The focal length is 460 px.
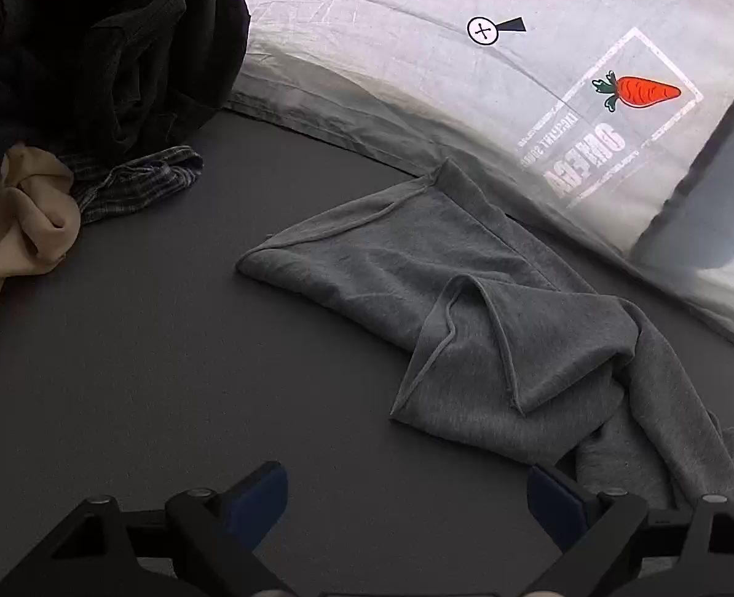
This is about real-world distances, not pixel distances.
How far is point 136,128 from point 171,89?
0.188 ft

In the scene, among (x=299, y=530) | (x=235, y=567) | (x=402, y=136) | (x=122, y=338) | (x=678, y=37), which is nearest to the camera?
(x=235, y=567)

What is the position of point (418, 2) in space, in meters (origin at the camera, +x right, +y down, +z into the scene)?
(0.040, -0.275, 0.356)

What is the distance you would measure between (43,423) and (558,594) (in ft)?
0.77

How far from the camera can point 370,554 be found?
0.18 m

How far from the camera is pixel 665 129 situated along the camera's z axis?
306 mm

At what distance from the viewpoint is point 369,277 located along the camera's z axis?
0.30 metres

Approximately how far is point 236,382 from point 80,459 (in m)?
0.09

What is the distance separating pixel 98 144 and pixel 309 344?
0.24 m

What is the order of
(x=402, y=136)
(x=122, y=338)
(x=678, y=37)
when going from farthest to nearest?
(x=402, y=136) → (x=678, y=37) → (x=122, y=338)

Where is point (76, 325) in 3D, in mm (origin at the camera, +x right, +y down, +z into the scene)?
(-168, 9, 225)

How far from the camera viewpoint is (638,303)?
1.212ft

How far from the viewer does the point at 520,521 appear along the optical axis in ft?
0.68

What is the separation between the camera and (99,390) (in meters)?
0.20

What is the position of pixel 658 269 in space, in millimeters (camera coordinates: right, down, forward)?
(276, -36, 375)

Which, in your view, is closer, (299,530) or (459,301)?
(299,530)

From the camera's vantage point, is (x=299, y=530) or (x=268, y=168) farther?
(x=268, y=168)

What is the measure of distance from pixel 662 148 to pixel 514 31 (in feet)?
0.53

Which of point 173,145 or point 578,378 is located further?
point 173,145

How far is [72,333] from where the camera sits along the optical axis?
0.22 m

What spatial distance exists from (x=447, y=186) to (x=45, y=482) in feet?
1.24

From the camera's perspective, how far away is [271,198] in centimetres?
33.5

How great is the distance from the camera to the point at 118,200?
0.29 m
